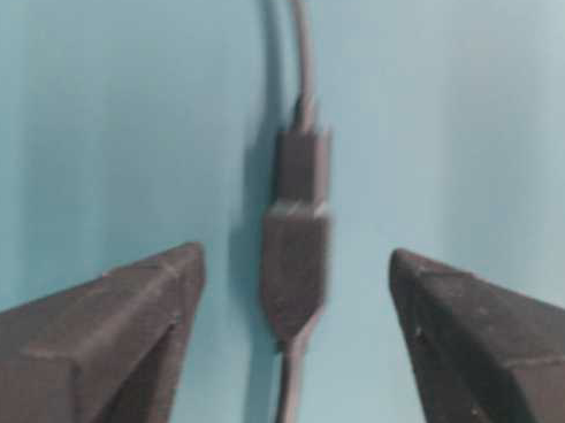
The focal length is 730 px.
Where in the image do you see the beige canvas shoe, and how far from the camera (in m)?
I can't tell, because I don't see any beige canvas shoe.

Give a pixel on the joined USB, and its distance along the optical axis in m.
(297,233), 0.20 metres

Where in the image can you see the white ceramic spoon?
I can't tell, because I don't see any white ceramic spoon.

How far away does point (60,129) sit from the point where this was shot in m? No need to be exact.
roughly 0.19 metres

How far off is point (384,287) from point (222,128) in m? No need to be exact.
roughly 0.06 metres

